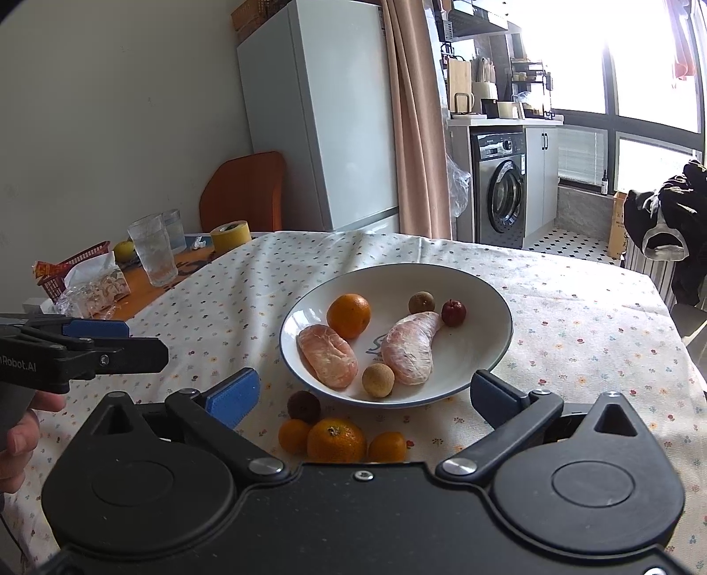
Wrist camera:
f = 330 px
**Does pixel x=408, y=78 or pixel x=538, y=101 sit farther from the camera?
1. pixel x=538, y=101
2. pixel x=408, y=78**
1. pixel x=538, y=101

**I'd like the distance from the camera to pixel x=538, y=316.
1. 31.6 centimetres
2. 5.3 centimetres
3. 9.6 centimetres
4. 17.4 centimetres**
1. 31.6 centimetres

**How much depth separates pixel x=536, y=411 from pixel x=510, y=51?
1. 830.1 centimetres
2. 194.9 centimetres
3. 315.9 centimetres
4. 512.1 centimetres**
2. 194.9 centimetres

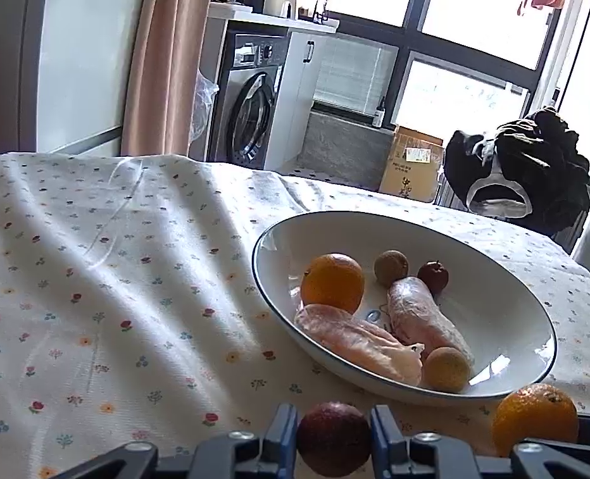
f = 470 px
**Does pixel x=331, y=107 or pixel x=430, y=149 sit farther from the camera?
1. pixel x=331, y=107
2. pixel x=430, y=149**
1. pixel x=331, y=107

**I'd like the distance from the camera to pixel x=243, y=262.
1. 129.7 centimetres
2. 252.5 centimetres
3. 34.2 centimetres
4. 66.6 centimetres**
3. 34.2 centimetres

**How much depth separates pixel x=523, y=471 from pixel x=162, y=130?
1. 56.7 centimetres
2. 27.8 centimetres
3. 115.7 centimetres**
3. 115.7 centimetres

